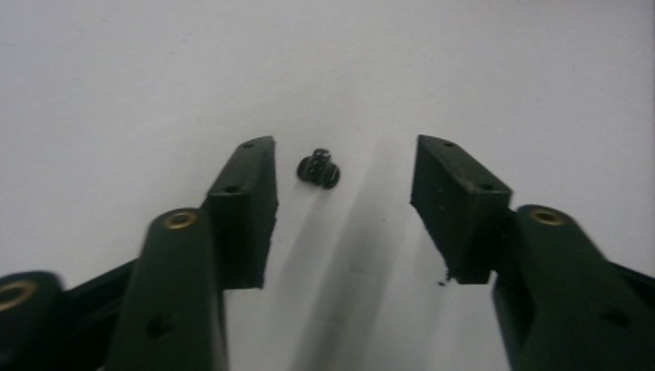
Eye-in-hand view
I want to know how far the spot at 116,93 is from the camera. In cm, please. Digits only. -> 16.0
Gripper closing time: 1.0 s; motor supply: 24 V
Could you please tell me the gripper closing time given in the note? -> 1.0 s
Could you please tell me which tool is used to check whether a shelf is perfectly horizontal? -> A spirit level
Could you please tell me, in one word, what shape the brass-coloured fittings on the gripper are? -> Round
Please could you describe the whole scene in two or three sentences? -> Two dark gripper fingers reach in from the lower left and lower right over a plain, pale surface. A small, dark, shiny item or cluster lies on the surface between and slightly beyond the fingertips. Soft shadows stretch across the surface towards the camera.
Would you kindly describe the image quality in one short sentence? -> The image is somewhat soft and grainy, with the nearest parts of the gripper out of focus.
